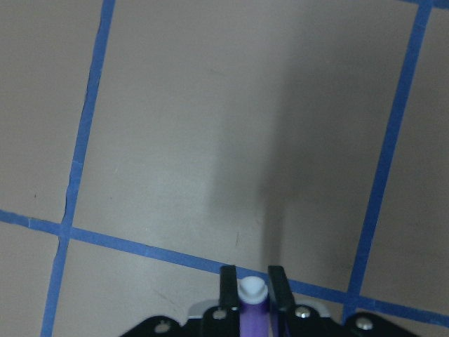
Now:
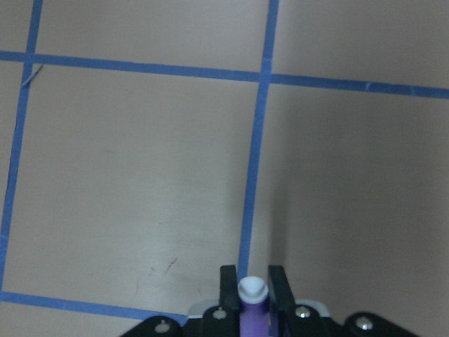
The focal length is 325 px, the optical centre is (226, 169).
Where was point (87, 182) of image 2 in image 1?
[185, 107]
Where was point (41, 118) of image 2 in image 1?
[133, 19]
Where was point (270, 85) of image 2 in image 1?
[434, 7]
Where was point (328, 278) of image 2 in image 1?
out of view
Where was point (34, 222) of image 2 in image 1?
[116, 150]
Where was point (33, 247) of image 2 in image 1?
[112, 179]
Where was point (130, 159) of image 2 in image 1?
[242, 85]
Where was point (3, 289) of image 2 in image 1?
[74, 225]
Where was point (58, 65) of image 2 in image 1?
out of view
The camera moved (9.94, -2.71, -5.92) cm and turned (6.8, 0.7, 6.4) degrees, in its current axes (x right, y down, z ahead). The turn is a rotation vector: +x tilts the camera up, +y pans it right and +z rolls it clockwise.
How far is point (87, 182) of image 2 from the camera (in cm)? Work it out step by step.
Match in image 1: (185, 107)
Lens distortion: small
With the camera's turn undone = (185, 107) rotated by (-6.8, -0.7, -6.4) degrees = (177, 151)
Disparity in x = 177 - 87 = 90 px
Pixels from centre = 177 - 226 = -49 px
Depth = (focal length * move right - pixels from centre * move ahead) / disparity = (325 * 9.94 - (-49) * (-5.92)) / 90 = (3230.5 - 290.08) / 90 = 2940.42 / 90 = 32.7 cm
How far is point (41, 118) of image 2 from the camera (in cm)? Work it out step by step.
Match in image 1: (133, 19)
Lens distortion: small
With the camera's turn undone = (133, 19) rotated by (-6.8, -0.7, -6.4) degrees = (119, 74)
Disparity in x = 119 - 41 = 78 px
Pixels from centre = 119 - 226 = -107 px
Depth = (focal length * move right - pixels from centre * move ahead) / disparity = (325 * 9.94 - (-107) * (-5.92)) / 78 = (3230.5 - 633.44) / 78 = 2597.06 / 78 = 33.3 cm
